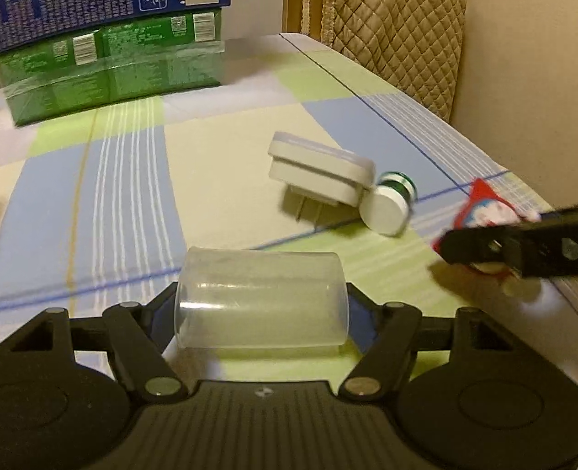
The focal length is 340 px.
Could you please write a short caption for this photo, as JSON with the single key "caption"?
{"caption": "A black gripper at a pale, rounded object on a pastel checked cloth"}
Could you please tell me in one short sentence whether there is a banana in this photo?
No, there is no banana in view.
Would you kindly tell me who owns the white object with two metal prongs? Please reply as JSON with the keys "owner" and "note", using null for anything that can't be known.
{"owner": null, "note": "The photo doesn't show who owns it, so I can't tell."}
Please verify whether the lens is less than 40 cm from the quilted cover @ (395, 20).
No.
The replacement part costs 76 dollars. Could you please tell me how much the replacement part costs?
76 dollars
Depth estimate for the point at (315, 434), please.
5.2 cm.
